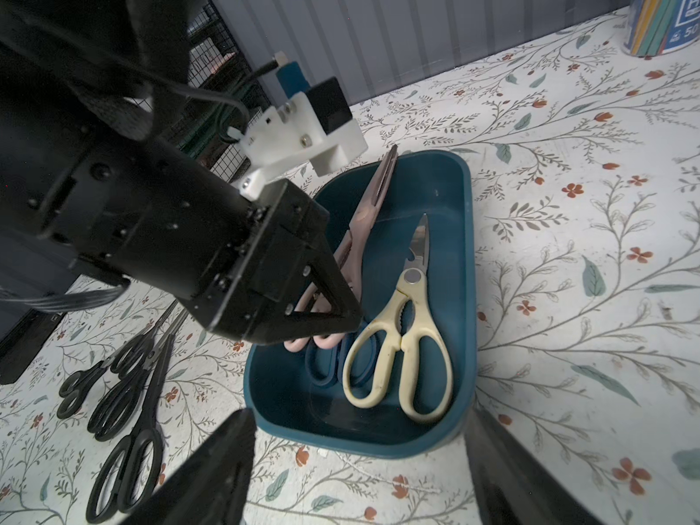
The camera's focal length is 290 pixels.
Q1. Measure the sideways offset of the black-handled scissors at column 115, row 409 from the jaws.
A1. 11.4 in left

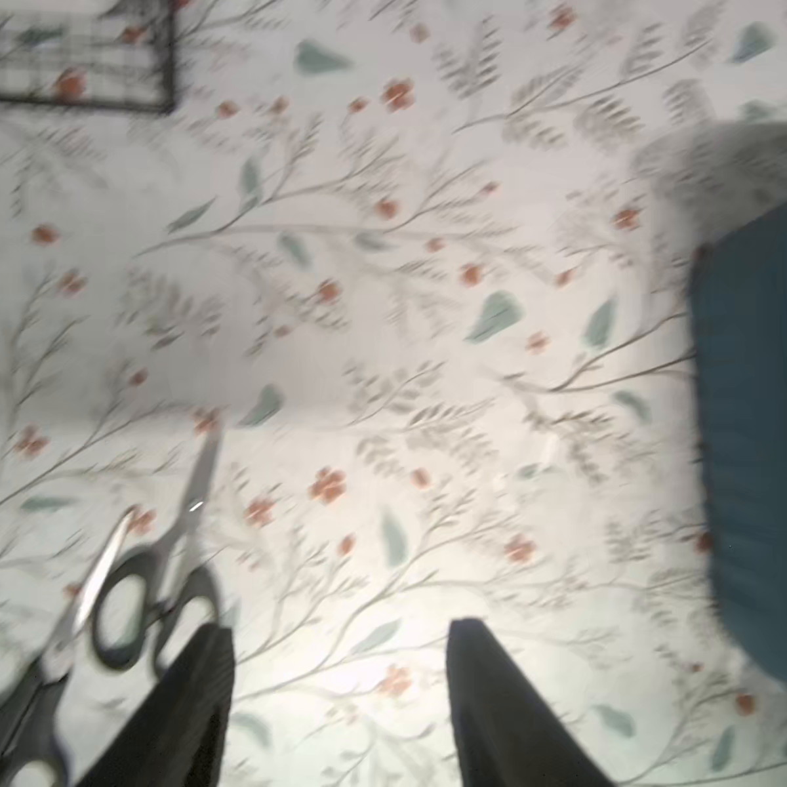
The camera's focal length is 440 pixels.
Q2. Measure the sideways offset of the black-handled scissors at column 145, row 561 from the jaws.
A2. 3.6 in left

